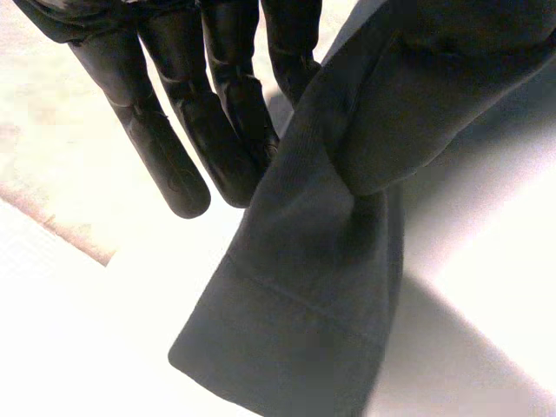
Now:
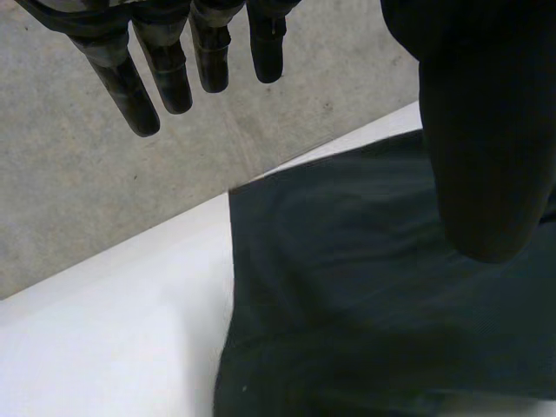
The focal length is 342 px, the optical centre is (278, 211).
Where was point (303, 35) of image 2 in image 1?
out of view
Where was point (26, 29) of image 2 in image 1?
out of view
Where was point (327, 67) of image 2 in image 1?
out of view
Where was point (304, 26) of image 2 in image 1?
out of view
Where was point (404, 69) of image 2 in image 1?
out of view
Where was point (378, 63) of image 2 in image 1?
out of view
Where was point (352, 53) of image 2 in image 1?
out of view
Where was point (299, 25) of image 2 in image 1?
out of view
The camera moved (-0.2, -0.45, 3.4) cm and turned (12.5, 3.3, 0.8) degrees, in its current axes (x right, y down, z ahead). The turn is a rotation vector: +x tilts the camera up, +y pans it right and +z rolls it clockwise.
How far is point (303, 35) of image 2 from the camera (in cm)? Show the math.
In image 1: out of view, so can't triangulate
Depth ~ 69.5 cm
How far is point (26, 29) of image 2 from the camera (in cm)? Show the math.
In image 1: out of view, so can't triangulate
Depth ~ 53.3 cm
